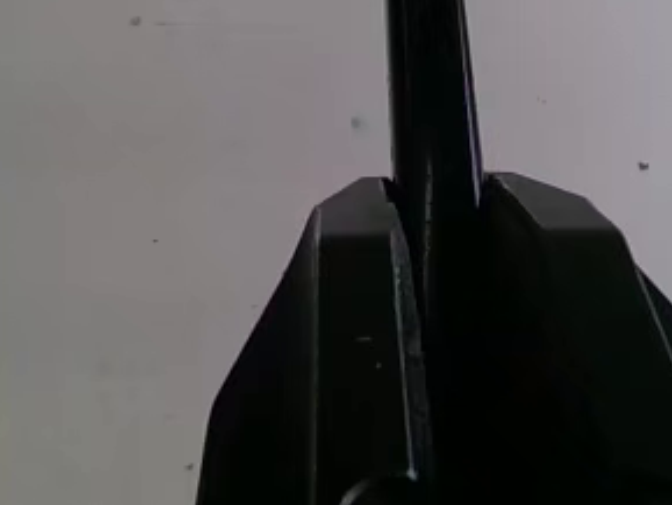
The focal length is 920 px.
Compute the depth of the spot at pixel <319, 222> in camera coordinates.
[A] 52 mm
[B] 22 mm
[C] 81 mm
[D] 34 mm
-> [C] 81 mm
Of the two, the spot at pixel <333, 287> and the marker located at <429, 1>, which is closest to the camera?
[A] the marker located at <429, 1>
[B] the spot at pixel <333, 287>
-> [B] the spot at pixel <333, 287>
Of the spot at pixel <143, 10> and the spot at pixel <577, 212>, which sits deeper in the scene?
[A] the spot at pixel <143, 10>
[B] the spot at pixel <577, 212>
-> [A] the spot at pixel <143, 10>
